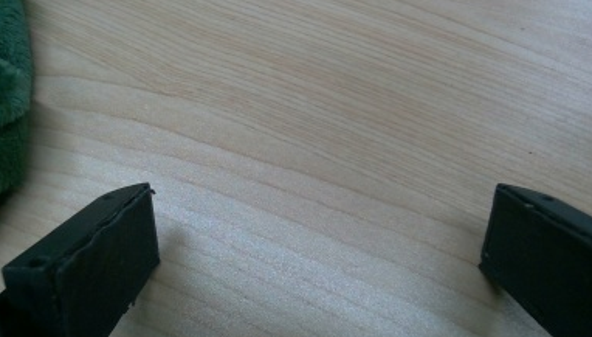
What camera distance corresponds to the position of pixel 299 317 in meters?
0.087

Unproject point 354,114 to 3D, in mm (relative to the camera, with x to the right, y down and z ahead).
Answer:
(20, -19, 119)

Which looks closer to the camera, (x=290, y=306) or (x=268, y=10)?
(x=290, y=306)

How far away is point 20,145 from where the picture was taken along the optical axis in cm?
10.6

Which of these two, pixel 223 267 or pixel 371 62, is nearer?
pixel 223 267

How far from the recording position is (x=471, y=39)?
137mm

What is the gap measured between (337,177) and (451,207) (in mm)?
36

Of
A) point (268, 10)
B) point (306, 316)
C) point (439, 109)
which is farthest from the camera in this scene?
point (268, 10)

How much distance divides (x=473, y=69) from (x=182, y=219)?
0.387 feet

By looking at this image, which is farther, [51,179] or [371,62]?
[371,62]

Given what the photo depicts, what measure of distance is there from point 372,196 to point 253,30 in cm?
8.3

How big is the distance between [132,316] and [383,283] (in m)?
0.068

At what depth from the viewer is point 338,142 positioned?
0.371 feet

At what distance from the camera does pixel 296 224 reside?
0.100m

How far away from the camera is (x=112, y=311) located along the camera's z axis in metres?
0.064

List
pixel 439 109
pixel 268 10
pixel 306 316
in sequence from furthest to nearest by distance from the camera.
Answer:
pixel 268 10
pixel 439 109
pixel 306 316

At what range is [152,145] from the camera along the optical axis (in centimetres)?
11.2

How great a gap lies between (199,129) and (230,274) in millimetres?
50

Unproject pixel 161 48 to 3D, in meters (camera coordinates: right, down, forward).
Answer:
(-0.053, -0.047, 0.132)

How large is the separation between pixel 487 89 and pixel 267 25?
0.088 metres

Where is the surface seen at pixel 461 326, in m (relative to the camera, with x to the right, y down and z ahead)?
(0.043, 0.041, 0.088)

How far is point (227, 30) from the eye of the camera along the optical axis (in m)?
0.137

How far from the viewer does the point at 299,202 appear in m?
0.103
